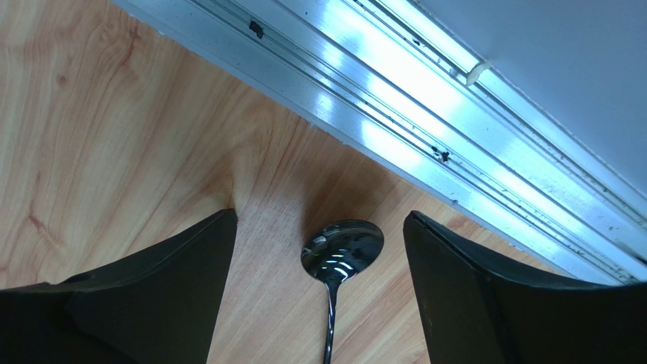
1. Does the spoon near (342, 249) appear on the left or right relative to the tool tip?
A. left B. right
B
